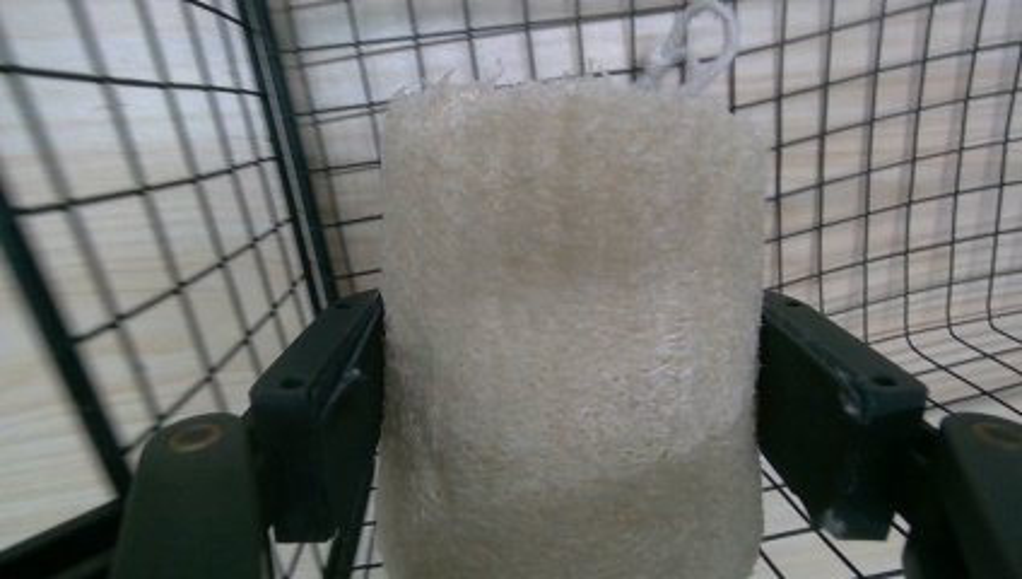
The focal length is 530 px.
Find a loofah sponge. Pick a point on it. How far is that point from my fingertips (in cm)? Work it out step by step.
Where the fingertips would meet: at (555, 324), depth ≈ 11.4 cm
Loofah sponge: at (572, 338), depth ≈ 7.1 cm
Ahead = object depth - fingertip depth = 7.1 - 11.4 = -4.3 cm
Right of the fingertips ≈ -0.1 cm
Down from the fingertips ≈ -0.1 cm
Distance = √(ahead² + right² + down²) = √((-4.3)² + (-0.1)² + (-0.1)²) = 4.3 cm
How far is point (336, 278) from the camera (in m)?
0.13
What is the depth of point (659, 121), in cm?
6.8
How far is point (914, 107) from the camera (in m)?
0.14
